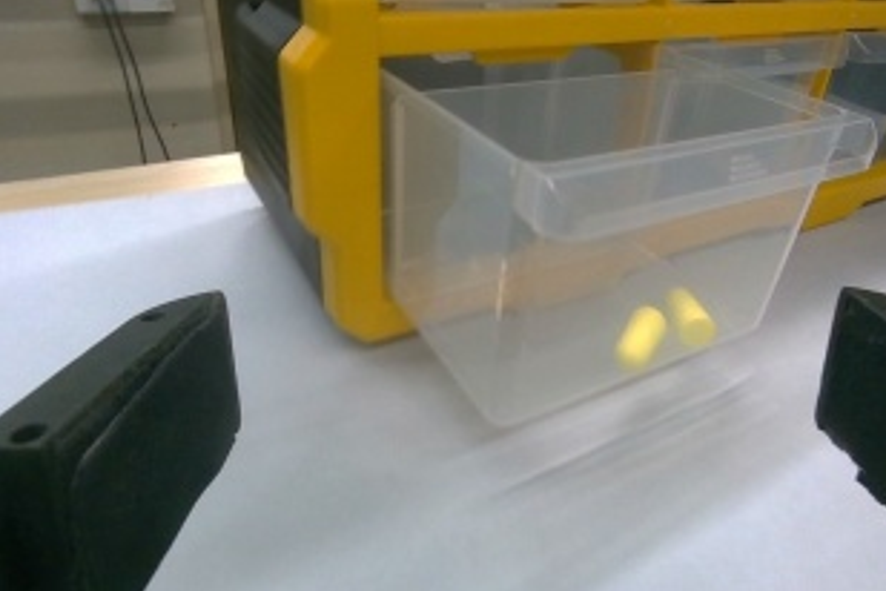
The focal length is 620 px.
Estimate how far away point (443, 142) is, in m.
0.159
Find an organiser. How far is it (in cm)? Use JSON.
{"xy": [600, 193], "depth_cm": 13.2}
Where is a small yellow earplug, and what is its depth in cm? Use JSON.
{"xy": [643, 334], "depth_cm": 18.2}
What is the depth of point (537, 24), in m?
0.208
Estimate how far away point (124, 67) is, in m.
1.219
